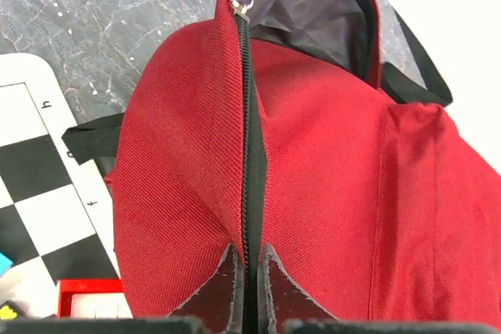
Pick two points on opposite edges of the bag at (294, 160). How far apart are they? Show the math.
Actual span ≈ 33.6 cm
Edges: (69, 148), (495, 171)
Apparent span = sqrt((495 - 69)^2 + (171 - 148)^2) = 427 px
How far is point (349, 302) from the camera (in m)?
0.209
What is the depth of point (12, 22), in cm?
25.2
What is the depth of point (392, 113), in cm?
28.2
